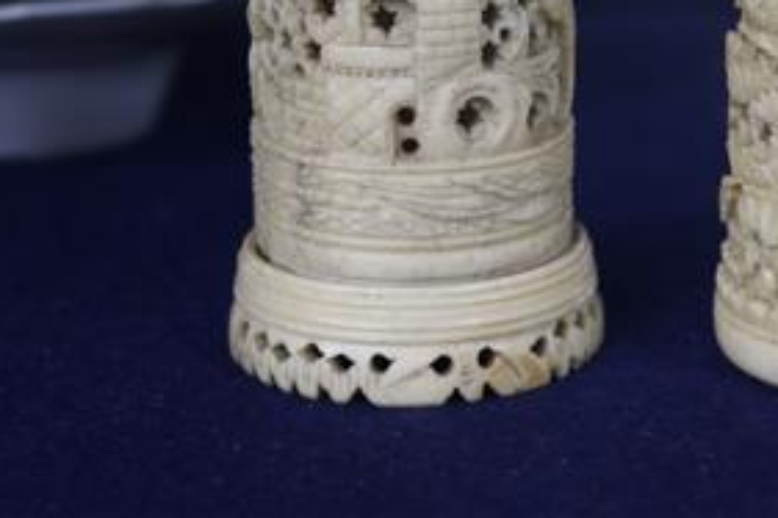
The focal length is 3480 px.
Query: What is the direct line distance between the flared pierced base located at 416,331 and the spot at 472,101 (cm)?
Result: 3
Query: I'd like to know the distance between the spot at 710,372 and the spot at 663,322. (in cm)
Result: 2
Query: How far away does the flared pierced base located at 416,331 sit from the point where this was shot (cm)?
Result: 48
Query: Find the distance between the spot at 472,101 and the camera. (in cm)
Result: 49
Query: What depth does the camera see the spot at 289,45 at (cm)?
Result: 49
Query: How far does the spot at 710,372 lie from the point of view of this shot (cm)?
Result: 49
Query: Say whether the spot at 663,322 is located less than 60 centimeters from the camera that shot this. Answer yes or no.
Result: yes
